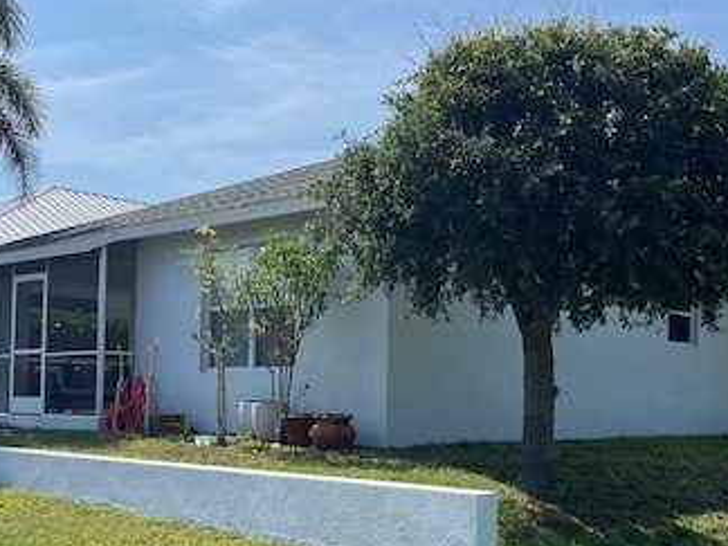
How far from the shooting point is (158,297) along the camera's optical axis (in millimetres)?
14792

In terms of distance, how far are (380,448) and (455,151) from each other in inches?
167

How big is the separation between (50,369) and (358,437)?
621 centimetres

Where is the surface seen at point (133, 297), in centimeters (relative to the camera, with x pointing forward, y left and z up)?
(1529, 327, -37)

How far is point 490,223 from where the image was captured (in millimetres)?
8198

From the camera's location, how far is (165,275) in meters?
14.7

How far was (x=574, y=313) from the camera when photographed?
8.57 meters

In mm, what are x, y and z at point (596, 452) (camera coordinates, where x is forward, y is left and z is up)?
(11607, -2622, -2020)

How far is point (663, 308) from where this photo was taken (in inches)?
337

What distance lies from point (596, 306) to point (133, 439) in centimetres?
661

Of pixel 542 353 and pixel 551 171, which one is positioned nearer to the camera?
pixel 551 171

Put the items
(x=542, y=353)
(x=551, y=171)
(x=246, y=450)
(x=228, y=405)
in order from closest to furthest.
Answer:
(x=551, y=171) < (x=542, y=353) < (x=246, y=450) < (x=228, y=405)

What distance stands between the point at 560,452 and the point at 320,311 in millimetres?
3101

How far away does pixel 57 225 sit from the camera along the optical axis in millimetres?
24853

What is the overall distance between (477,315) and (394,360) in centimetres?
141

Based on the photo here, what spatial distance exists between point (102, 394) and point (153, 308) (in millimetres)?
1375

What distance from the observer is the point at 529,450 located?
30.6 feet

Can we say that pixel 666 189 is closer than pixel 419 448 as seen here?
Yes

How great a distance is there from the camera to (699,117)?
8.46 meters

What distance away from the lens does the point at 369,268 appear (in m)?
9.16

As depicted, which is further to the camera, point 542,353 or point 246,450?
point 246,450

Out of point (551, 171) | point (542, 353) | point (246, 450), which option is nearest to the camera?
point (551, 171)

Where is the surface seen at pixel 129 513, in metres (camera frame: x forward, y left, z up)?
(9.08, 2.02, -2.08)
